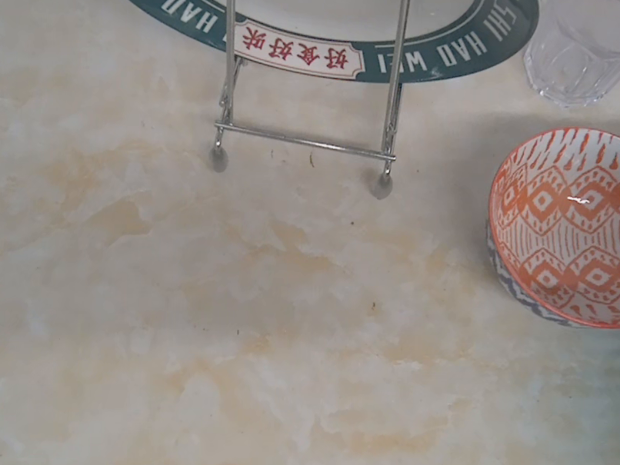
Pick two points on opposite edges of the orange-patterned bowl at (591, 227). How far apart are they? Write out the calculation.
Real size ≈ 10.9 cm
Edge pixels: (593, 128), (593, 327)
Size in pixels = 327 − 128 = 199 px
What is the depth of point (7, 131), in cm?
35.3
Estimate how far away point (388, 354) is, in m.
0.315
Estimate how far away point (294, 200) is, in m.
0.344
